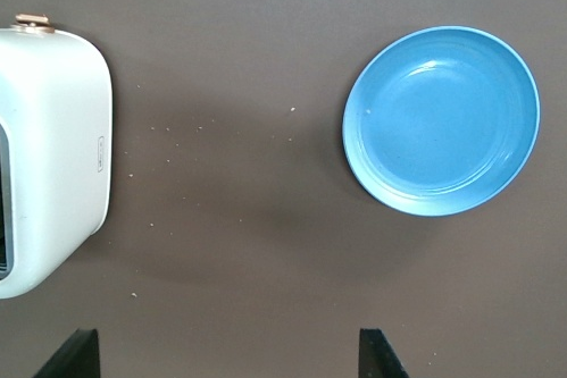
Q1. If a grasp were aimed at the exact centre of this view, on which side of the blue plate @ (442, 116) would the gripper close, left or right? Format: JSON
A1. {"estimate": "left"}

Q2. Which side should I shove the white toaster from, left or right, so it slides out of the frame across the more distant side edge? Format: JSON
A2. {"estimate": "left"}

